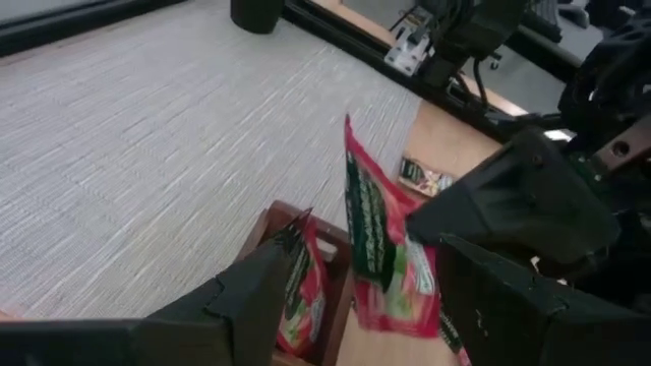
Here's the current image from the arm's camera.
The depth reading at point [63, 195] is 9 inches.
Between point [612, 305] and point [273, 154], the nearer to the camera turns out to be point [612, 305].
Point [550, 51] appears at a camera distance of 32 inches.
